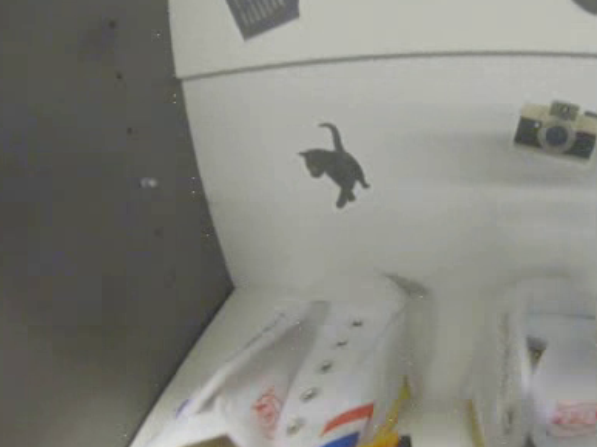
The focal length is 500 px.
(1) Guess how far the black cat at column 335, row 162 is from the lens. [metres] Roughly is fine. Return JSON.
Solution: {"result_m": 0.26}
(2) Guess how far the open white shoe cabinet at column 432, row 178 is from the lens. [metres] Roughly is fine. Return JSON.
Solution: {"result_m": 0.24}
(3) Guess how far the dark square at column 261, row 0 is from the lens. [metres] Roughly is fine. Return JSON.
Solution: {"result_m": 0.23}
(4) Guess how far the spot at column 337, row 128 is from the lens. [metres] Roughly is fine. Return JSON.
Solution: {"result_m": 0.25}
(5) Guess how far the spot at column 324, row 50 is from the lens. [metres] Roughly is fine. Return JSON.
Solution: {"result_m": 0.23}
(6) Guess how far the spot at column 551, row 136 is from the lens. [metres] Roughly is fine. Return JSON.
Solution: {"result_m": 0.21}
